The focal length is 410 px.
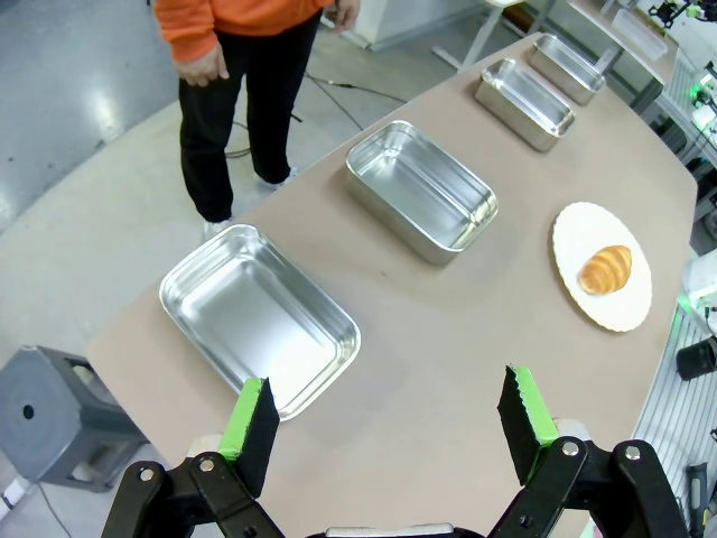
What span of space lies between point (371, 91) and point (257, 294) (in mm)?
1728

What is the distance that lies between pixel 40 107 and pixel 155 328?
1.964 m

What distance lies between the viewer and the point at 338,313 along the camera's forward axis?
15.53 inches

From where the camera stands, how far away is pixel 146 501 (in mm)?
76

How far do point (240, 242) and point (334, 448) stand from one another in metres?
0.237

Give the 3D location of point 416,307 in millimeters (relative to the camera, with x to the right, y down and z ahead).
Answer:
(68, 38, 474)

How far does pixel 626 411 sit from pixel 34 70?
9.216 ft

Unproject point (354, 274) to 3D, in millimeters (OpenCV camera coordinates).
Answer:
(-4, -1, 474)

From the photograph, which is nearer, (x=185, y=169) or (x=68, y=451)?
(x=68, y=451)

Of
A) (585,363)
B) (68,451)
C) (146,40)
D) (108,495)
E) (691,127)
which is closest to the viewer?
(585,363)

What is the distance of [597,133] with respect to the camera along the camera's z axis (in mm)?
734

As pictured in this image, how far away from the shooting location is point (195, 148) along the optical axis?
40.31 inches

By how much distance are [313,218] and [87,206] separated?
1.341 metres

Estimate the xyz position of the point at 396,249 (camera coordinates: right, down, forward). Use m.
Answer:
(0.046, -0.032, 0.499)

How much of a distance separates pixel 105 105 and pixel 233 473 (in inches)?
80.34

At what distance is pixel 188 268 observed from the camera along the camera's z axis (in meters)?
0.380

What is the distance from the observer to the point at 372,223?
1.660 ft

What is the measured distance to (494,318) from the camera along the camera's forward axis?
1.616ft

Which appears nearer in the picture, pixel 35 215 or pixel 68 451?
pixel 68 451

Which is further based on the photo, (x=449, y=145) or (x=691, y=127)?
(x=691, y=127)

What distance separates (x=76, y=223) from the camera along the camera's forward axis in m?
1.309

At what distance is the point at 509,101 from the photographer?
609mm

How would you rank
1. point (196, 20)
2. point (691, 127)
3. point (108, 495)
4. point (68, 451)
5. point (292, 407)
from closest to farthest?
point (292, 407)
point (196, 20)
point (68, 451)
point (108, 495)
point (691, 127)
